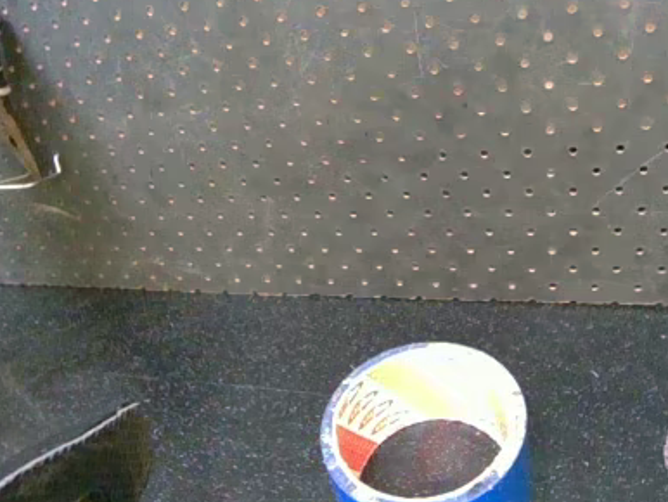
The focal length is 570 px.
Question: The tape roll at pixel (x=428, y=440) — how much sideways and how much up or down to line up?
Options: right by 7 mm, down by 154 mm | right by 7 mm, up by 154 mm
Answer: right by 7 mm, down by 154 mm

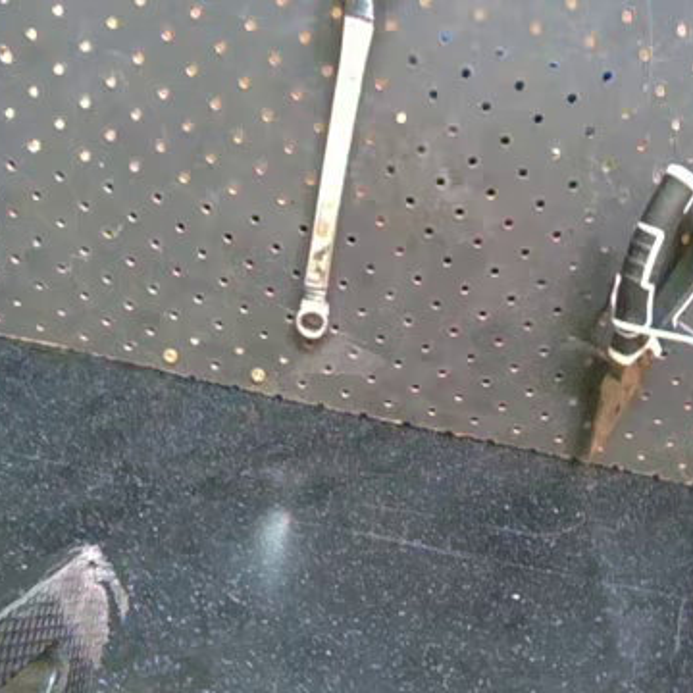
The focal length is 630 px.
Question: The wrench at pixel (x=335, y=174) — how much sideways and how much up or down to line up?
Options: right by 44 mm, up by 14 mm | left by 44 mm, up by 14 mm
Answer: left by 44 mm, up by 14 mm

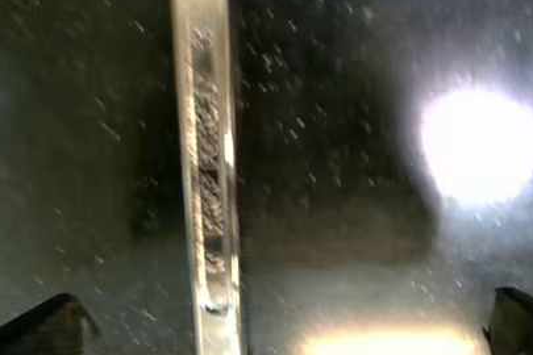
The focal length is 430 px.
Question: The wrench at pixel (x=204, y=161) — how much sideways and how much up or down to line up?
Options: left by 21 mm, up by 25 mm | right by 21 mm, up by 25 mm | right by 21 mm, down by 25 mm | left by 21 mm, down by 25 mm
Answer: left by 21 mm, up by 25 mm

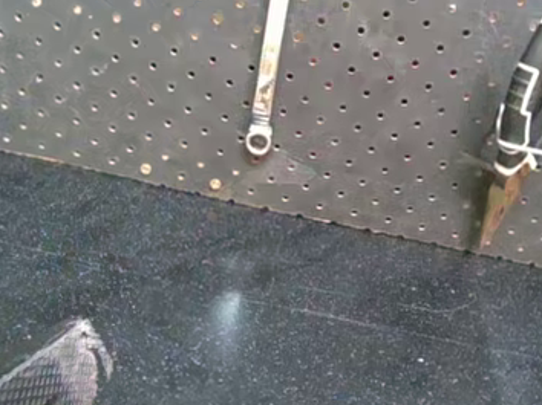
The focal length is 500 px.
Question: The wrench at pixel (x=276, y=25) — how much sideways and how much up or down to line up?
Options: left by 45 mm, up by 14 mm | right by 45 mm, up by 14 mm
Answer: left by 45 mm, up by 14 mm

